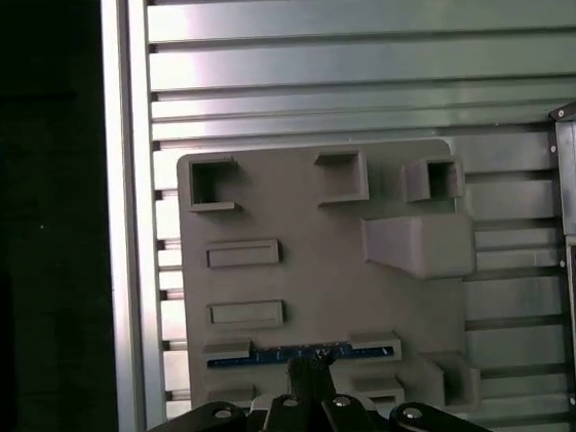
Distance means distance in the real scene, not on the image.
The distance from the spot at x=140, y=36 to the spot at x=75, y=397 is 113.2 cm.
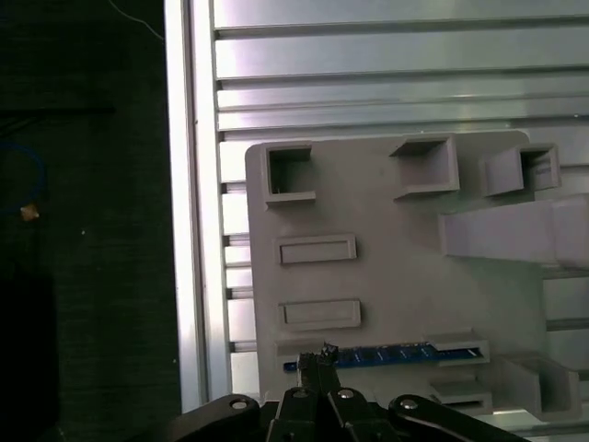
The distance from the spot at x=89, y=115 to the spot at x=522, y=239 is 122.9 cm.
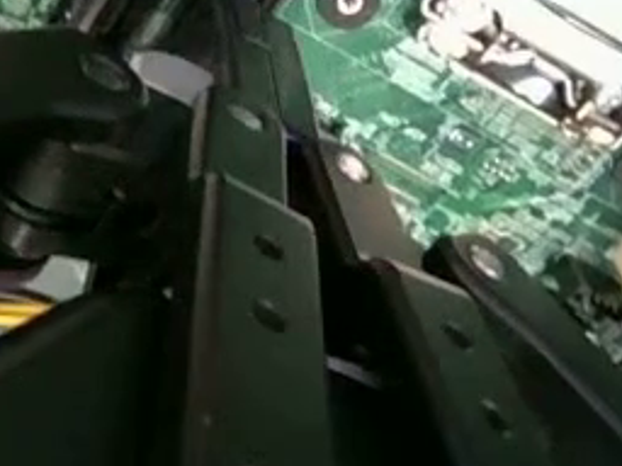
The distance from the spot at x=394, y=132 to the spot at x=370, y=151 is 0.7 cm.
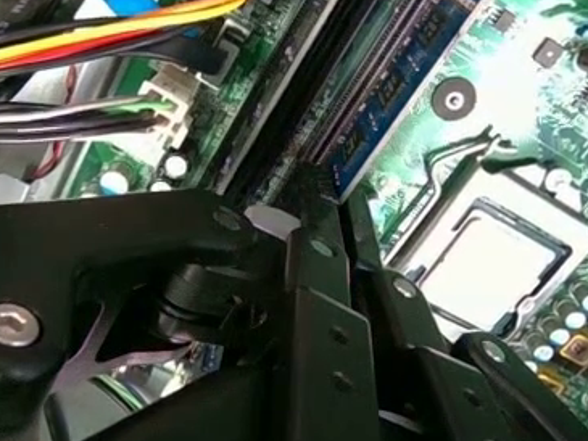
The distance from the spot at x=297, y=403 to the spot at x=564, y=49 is 13.1 cm.
